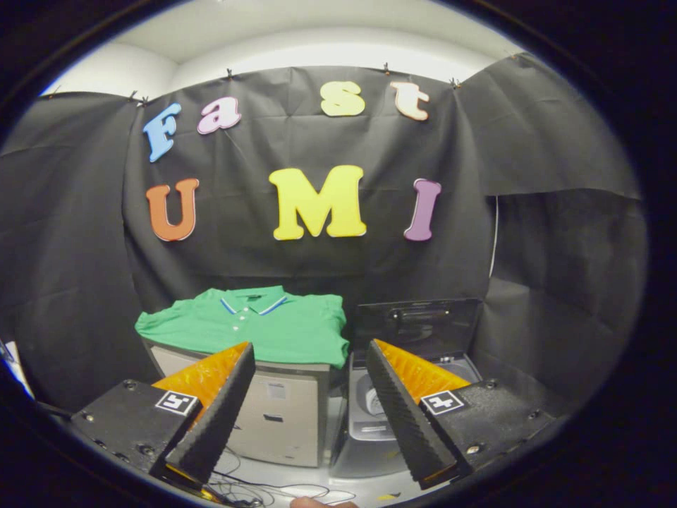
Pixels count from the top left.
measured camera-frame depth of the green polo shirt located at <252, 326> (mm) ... 392
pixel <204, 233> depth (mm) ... 929
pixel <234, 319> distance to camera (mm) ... 409
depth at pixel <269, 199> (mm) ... 891
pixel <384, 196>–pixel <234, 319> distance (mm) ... 756
